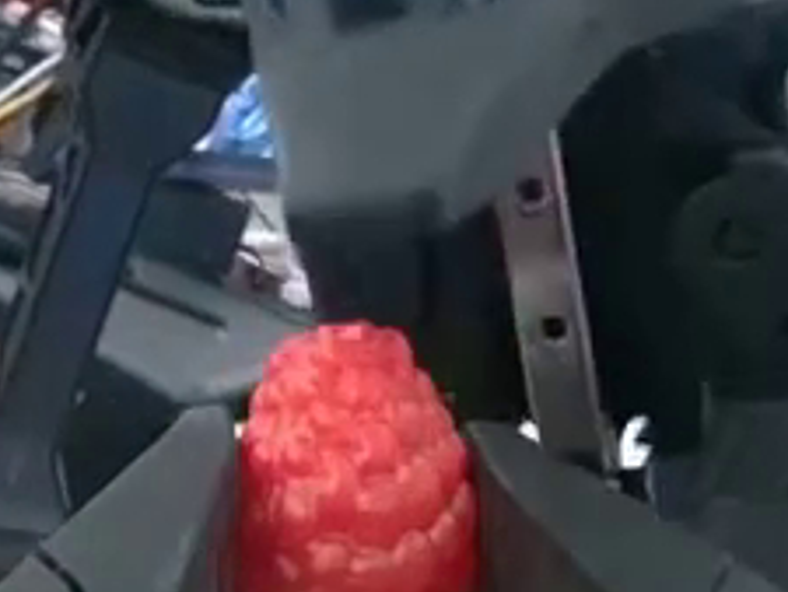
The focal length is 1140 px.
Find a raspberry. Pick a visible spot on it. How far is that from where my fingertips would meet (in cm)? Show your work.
Where the fingertips would meet: pixel (349, 464), depth ≈ 11.0 cm
Raspberry: pixel (351, 474), depth ≈ 9.1 cm
Forward = object depth - fingertip depth = 9.1 - 11.0 = -1.9 cm
Right of the fingertips ≈ -0.1 cm
Down from the fingertips ≈ -0.2 cm
Distance = √(forward² + right² + down²) = √((-1.9)² + (-0.1)² + (-0.2)²) = 1.9 cm
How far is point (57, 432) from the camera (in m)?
0.55
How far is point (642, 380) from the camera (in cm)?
16.3
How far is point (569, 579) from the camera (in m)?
0.08
